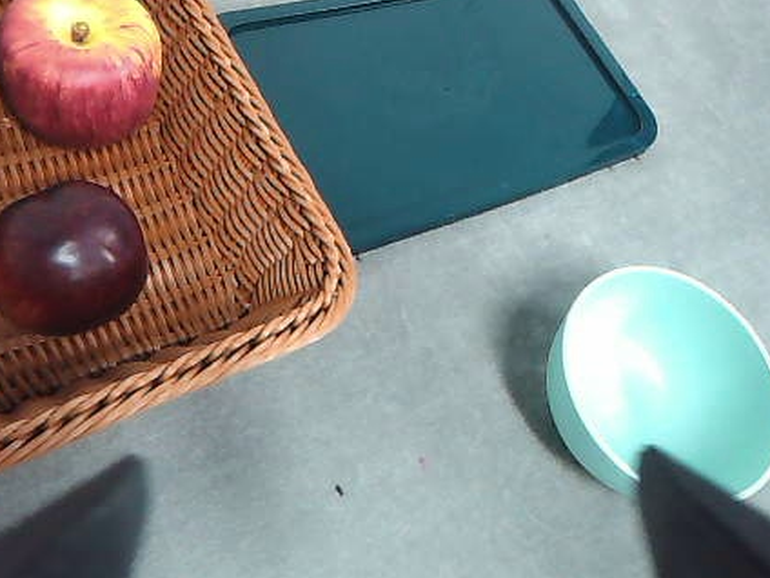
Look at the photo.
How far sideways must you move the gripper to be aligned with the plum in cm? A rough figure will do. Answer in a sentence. That's 12 cm to the left.
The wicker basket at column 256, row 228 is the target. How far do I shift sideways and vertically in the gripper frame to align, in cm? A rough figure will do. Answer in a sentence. You'd move 7 cm to the left and 4 cm down.
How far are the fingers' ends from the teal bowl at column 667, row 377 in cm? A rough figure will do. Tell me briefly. About 37 cm.
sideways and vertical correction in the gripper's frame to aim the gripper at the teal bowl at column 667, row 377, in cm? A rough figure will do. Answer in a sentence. To line the gripper up with the teal bowl at column 667, row 377 in its own frame, it should move 15 cm to the right and 14 cm down.
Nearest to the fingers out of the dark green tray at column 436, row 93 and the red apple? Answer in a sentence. My pick is the red apple.
